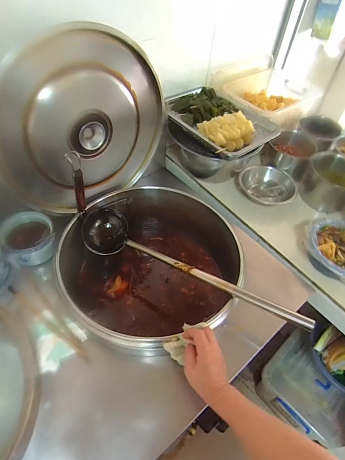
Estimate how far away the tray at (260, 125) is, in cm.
90.3
